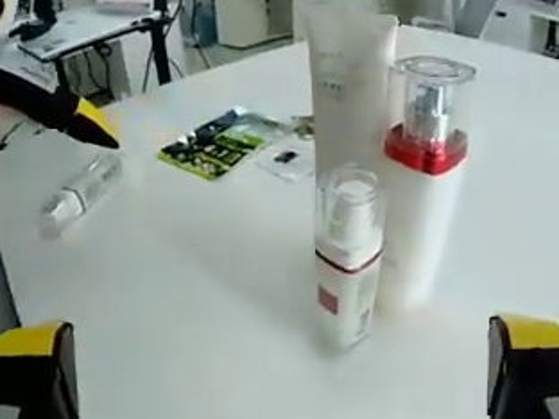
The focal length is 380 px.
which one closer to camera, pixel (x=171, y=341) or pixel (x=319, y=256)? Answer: Pixel (x=319, y=256).
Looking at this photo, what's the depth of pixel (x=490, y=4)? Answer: 158.5 centimetres.
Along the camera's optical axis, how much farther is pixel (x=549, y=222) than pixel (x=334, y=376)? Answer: 8.3 centimetres.
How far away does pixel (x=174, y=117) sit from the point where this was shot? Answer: 55.4 centimetres.
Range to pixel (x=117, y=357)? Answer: 23.3 centimetres.
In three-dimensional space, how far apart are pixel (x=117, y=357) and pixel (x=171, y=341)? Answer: 4.1 centimetres.
